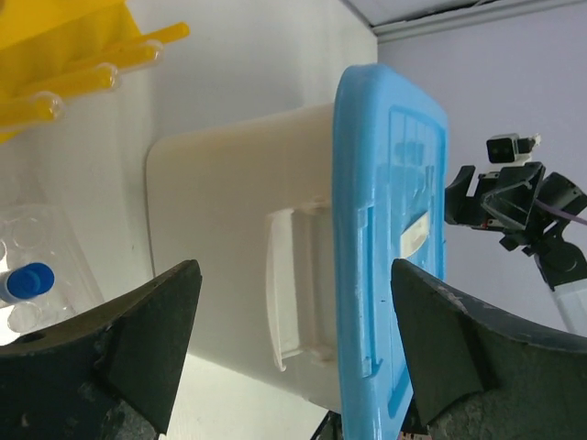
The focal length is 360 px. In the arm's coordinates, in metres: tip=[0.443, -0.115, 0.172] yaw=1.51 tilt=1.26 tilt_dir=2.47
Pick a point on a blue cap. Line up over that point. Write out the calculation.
Blue cap: at (31, 280)
Spot straight below the gripper: (75, 253)
Error right in the picture ≈ -0.062 m
Error up in the picture ≈ -0.003 m
Picture right, in the arm's axes = (cos(yaw), sin(yaw)) = (cos(1.51), sin(1.51)) = (0.061, 0.998)
Picture up, in the arm's axes = (-sin(yaw), cos(yaw)) = (-0.998, 0.061)
Move = error right · picture right + error up · picture up = -0.062 · (0.061, 0.998) + (-0.003) · (-0.998, 0.061) = (-0.001, -0.062) m
Goal = tip + move = (0.443, -0.115) + (-0.001, -0.062) = (0.442, -0.177) m
Length of the move = √((-0.001)² + (-0.062)²) = 0.062 m
Already lined up (within 0.02 m)? 0.062 ≥ 0.02, so no
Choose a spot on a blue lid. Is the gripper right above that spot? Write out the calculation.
Blue lid: at (390, 127)
Spot straight below the gripper: (75, 253)
Error right in the picture ≈ 0.068 m
Error up in the picture ≈ 0.071 m
Picture right, in the arm's axes = (cos(yaw), sin(yaw)) = (cos(1.51), sin(1.51)) = (0.061, 0.998)
Picture up, in the arm's axes = (-sin(yaw), cos(yaw)) = (-0.998, 0.061)
Move = error right · picture right + error up · picture up = 0.068 · (0.061, 0.998) + 0.071 · (-0.998, 0.061) = (-0.067, 0.072) m
Goal = tip + move = (0.443, -0.115) + (-0.067, 0.072) = (0.376, -0.043) m
Length of the move = √((-0.067)² + 0.072²) = 0.098 m
Lined up (within 0.02 m)? 0.098 ≥ 0.02, so no
